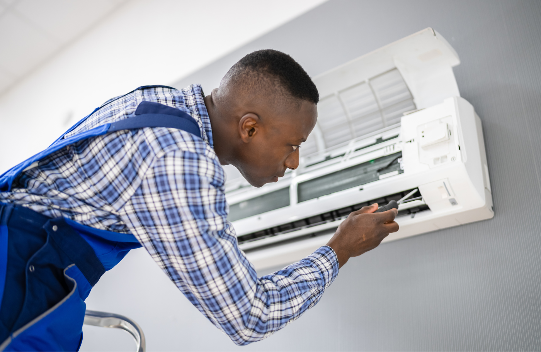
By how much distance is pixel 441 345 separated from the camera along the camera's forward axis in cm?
123

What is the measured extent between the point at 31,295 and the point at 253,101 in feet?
1.86

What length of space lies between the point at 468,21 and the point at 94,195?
1538mm

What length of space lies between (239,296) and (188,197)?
0.19 metres

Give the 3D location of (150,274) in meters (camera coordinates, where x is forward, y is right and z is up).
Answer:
(2.27, -0.69, -0.57)

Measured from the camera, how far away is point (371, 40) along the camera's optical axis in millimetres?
1852

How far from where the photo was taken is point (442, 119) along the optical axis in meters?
1.29

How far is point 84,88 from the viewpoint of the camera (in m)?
3.24

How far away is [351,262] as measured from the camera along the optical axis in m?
1.56

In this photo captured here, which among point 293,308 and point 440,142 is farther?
point 440,142

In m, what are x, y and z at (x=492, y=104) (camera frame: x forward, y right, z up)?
(1.43, 0.80, 0.26)

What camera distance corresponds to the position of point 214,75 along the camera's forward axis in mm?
2479

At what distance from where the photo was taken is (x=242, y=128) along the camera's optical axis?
2.97ft

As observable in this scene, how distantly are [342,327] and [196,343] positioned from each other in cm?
77

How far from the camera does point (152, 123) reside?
0.70 metres

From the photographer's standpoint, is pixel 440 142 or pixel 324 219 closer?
pixel 440 142

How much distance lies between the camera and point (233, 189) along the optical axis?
1955mm

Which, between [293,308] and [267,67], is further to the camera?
[267,67]

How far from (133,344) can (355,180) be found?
60.1 inches

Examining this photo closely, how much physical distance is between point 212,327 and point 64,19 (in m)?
2.84

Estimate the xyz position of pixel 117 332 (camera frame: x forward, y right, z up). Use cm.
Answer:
(221, -86, -88)

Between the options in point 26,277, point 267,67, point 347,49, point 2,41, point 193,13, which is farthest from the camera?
point 2,41

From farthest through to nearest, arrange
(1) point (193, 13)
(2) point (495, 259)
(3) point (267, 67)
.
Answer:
(1) point (193, 13) → (2) point (495, 259) → (3) point (267, 67)
